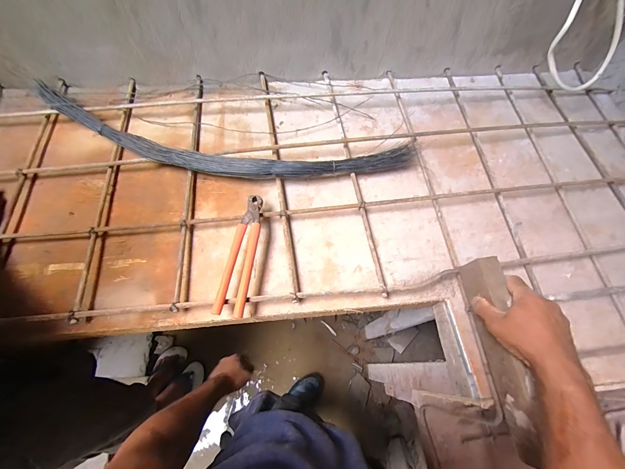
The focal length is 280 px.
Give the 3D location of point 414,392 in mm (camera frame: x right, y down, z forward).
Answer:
(260, 402, 715)

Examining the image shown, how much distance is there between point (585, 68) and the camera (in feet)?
2.52

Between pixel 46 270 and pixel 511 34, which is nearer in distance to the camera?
pixel 46 270

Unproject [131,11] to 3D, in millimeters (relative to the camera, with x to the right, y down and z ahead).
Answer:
(-370, -455, 573)

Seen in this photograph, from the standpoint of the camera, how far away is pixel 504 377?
1.336ft

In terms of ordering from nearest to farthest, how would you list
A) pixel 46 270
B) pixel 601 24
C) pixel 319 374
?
1. pixel 46 270
2. pixel 601 24
3. pixel 319 374

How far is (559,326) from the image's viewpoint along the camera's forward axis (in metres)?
0.35

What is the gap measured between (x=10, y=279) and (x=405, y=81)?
0.98 meters

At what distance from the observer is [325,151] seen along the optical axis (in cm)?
65.1

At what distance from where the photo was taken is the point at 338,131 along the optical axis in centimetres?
66.1

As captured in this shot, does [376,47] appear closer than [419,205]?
No

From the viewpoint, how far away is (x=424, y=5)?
0.61 meters

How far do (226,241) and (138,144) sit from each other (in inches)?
10.68

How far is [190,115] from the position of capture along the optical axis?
67.1 centimetres

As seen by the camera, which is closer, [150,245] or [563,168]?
[150,245]

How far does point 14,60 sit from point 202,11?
464 millimetres

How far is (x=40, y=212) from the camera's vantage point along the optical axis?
0.59 metres

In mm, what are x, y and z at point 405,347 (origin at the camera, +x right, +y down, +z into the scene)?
(430, 524, 1298)

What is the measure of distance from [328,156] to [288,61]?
26.9 cm

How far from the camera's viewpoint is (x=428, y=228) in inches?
22.78

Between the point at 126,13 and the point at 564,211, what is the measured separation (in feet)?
3.29

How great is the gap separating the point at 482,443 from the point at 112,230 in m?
0.92

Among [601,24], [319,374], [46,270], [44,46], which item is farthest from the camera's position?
[319,374]
